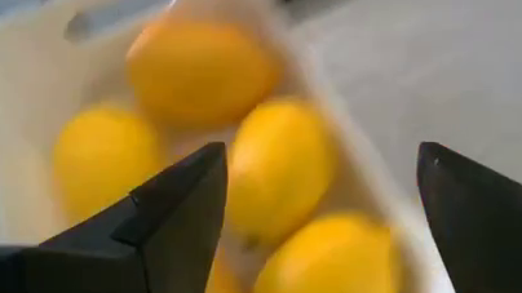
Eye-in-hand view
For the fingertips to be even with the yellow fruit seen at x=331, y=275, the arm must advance 2.2 cm.
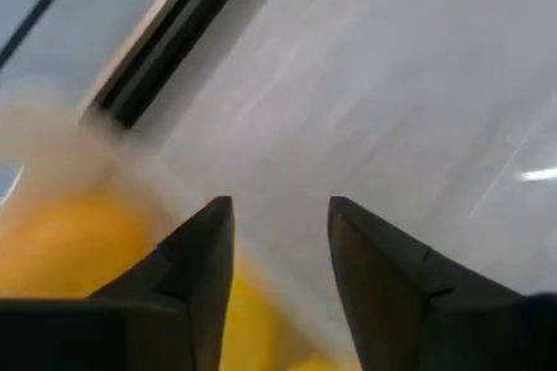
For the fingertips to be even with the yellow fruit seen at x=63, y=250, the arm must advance 3.8 cm.
